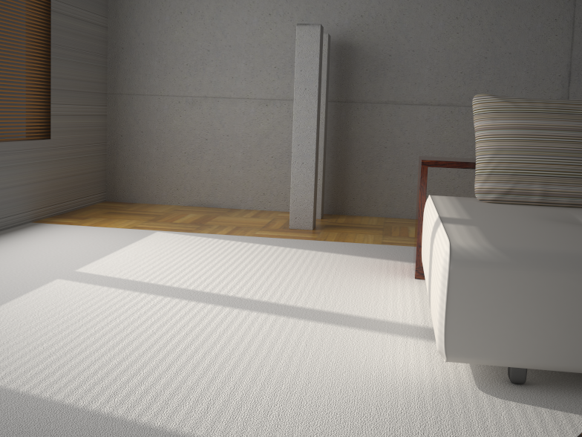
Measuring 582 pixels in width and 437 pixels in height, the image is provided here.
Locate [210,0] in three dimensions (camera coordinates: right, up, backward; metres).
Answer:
(-0.78, 2.11, -6.27)

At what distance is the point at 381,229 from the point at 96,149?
291 cm

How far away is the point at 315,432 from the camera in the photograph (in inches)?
80.0

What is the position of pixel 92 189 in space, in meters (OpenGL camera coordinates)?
(-1.93, 0.29, -6.43)

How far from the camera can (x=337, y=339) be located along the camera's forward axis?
2.86m

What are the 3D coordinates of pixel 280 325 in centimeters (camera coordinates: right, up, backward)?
(-4, -48, -301)

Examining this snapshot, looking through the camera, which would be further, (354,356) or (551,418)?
(354,356)

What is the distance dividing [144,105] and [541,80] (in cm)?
382

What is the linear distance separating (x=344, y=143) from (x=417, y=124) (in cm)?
72

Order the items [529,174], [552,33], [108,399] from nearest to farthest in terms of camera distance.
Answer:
[108,399] < [529,174] < [552,33]

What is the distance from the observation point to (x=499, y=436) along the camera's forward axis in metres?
2.03

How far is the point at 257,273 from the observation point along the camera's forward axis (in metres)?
3.95

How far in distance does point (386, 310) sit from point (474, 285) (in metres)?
1.03

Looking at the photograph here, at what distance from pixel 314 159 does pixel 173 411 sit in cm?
347

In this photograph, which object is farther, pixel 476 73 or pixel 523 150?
pixel 476 73

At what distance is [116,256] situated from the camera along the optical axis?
169 inches

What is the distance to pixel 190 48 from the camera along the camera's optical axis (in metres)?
6.37

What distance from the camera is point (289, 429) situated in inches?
80.6

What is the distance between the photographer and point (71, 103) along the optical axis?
589 cm

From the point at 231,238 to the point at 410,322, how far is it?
2.19 meters

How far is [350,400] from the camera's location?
2.26 metres

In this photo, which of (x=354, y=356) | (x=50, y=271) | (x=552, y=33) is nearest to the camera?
(x=354, y=356)

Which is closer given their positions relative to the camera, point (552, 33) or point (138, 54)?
point (552, 33)
